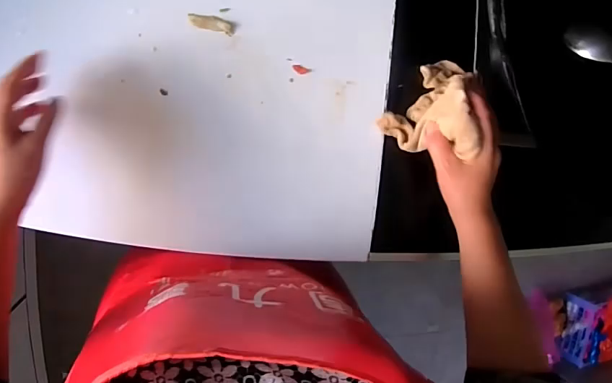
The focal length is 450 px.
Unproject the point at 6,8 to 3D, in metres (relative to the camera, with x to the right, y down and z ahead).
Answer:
(-0.345, -0.188, 0.386)

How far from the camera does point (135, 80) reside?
0.43 m

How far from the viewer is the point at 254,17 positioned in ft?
1.46

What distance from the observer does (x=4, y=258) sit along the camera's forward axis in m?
0.32

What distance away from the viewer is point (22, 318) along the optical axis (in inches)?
40.68

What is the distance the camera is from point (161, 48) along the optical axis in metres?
0.43

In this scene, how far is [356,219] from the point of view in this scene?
49.5 cm

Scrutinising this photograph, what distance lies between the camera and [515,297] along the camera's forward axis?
0.41m

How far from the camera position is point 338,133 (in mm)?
480

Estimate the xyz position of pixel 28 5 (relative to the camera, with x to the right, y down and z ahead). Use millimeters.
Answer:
(-314, -189, 390)

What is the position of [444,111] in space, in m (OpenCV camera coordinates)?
(0.144, -0.080, 0.441)

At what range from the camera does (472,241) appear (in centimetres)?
43.5
